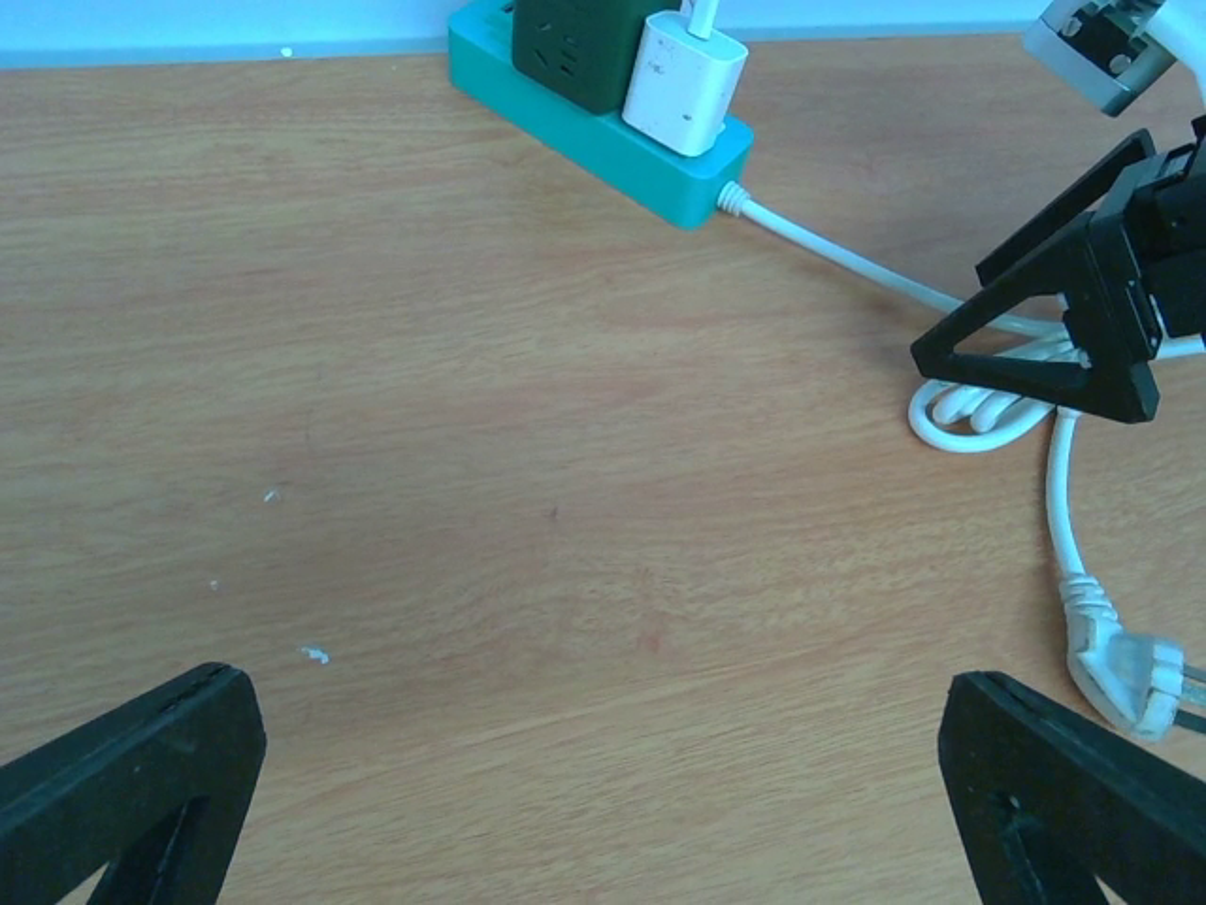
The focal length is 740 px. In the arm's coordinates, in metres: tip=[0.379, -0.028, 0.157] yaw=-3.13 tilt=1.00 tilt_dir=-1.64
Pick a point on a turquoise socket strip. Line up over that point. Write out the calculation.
Turquoise socket strip: pixel (675, 187)
Going straight down, the gripper lands at: (538, 810)
Offset right in the image: about 0.046 m
Offset up in the image: about 0.253 m
Image right, in the arm's axes = (cos(yaw), sin(yaw)) = (cos(-3.13), sin(-3.13)) = (-1.000, -0.012)
Image up, in the arm's axes = (-sin(yaw), cos(yaw)) = (0.012, -1.000)
Move = offset right * image right + offset up * image up = 0.046 * (-1.000, -0.012) + 0.253 * (0.012, -1.000) = (-0.043, -0.254) m
Goal = tip + move = (0.379, -0.028) + (-0.043, -0.254) = (0.336, -0.282) m
Length of the move = sqrt((-0.043)^2 + (-0.254)^2) = 0.258 m
Lined up to begin with (within 0.02 m)? 0.258 >= 0.02, so no
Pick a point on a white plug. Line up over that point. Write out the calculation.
White plug: pixel (684, 74)
Going straight down, the gripper lands at: (538, 810)
Offset right in the image: about 0.040 m
Offset up in the image: about 0.266 m
Image right, in the arm's axes = (cos(yaw), sin(yaw)) = (cos(-3.13), sin(-3.13)) = (-1.000, -0.012)
Image up, in the arm's axes = (-sin(yaw), cos(yaw)) = (0.012, -1.000)
Move = offset right * image right + offset up * image up = 0.040 * (-1.000, -0.012) + 0.266 * (0.012, -1.000) = (-0.037, -0.266) m
Goal = tip + move = (0.379, -0.028) + (-0.037, -0.266) = (0.342, -0.294) m
Length of the move = sqrt((-0.037)^2 + (-0.266)^2) = 0.269 m
Lined up to begin with (within 0.02 m)? 0.269 >= 0.02, so no
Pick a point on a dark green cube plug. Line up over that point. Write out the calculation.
Dark green cube plug: pixel (575, 46)
Going straight down, the gripper lands at: (538, 810)
Offset right in the image: about -0.005 m, ignoring height (the point only appears right of the landing spot because of the viewpoint)
Offset up in the image: about 0.283 m
Image right, in the arm's axes = (cos(yaw), sin(yaw)) = (cos(-3.13), sin(-3.13)) = (-1.000, -0.012)
Image up, in the arm's axes = (-sin(yaw), cos(yaw)) = (0.012, -1.000)
Move = offset right * image right + offset up * image up = -0.005 * (-1.000, -0.012) + 0.283 * (0.012, -1.000) = (0.008, -0.283) m
Goal = tip + move = (0.379, -0.028) + (0.008, -0.283) = (0.387, -0.311) m
Length of the move = sqrt(0.008^2 + (-0.283)^2) = 0.283 m
Lined up to begin with (within 0.02 m)? 0.283 >= 0.02, so no
